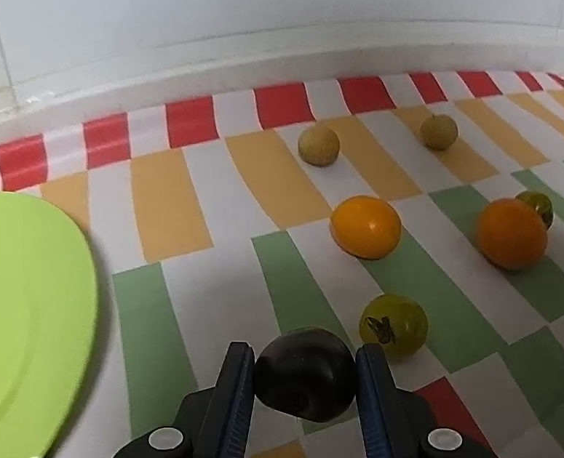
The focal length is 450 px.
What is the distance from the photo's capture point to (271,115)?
0.342 meters

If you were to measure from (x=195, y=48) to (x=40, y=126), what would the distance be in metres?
0.132

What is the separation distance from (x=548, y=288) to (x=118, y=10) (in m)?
0.333

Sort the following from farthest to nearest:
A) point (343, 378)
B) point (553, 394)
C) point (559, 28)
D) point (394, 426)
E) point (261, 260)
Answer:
point (559, 28) → point (261, 260) → point (553, 394) → point (343, 378) → point (394, 426)

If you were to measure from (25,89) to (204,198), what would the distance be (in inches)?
6.70

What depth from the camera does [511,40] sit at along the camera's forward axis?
415mm

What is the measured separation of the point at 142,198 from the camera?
271 millimetres

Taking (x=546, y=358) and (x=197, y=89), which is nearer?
(x=546, y=358)

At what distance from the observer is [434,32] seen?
1.263 feet

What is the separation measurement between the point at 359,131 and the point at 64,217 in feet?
0.714

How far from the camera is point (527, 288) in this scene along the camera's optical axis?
0.216 meters

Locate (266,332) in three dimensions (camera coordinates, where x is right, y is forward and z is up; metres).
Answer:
(-0.007, 0.199, -0.047)

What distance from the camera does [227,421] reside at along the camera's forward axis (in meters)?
0.082

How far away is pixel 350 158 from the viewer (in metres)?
0.304

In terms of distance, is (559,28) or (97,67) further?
(559,28)

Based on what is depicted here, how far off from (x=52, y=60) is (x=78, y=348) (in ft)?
0.726

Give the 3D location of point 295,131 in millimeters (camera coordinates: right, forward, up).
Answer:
(9, 330, 74)

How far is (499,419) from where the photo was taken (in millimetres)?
161

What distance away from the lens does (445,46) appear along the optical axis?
1.267 ft

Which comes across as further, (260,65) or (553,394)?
(260,65)

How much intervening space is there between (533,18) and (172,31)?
1.320 feet

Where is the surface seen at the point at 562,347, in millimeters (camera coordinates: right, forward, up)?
(139, 186, -59)

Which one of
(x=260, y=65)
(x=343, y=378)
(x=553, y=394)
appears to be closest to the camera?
(x=343, y=378)
